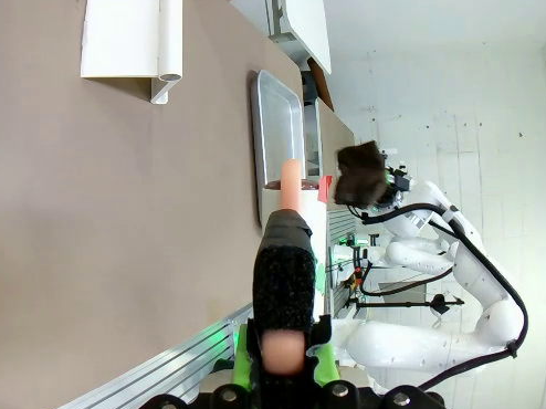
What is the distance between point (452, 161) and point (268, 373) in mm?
3699

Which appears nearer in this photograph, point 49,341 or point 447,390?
point 49,341

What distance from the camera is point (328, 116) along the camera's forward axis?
7.945ft

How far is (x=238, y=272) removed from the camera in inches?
28.06

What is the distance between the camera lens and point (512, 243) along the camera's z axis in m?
3.203

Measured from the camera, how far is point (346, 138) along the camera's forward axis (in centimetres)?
286.5

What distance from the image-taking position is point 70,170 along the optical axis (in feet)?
1.201

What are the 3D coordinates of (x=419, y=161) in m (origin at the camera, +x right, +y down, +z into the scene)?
(1.353, -0.396, 3.519)

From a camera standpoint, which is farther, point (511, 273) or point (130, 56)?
point (511, 273)

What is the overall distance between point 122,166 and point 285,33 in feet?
3.320

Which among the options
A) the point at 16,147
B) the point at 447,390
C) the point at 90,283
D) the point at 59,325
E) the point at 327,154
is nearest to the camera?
the point at 16,147

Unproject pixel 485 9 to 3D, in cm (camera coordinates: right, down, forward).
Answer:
(167.4, -152.4, 255.9)

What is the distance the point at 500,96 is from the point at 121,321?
3748 mm

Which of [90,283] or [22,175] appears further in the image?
[90,283]

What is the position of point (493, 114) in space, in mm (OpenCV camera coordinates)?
(2023, -831, 3225)

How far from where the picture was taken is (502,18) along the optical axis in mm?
2631

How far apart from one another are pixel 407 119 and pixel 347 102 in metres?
0.601

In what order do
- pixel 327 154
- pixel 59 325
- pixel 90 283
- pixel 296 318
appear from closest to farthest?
pixel 296 318 < pixel 59 325 < pixel 90 283 < pixel 327 154

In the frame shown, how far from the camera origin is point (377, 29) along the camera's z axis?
3.140 meters

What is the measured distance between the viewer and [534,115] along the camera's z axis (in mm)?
3071

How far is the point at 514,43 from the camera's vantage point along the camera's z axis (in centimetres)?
298.2

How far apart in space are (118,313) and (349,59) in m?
3.744

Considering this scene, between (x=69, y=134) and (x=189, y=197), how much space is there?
235 millimetres
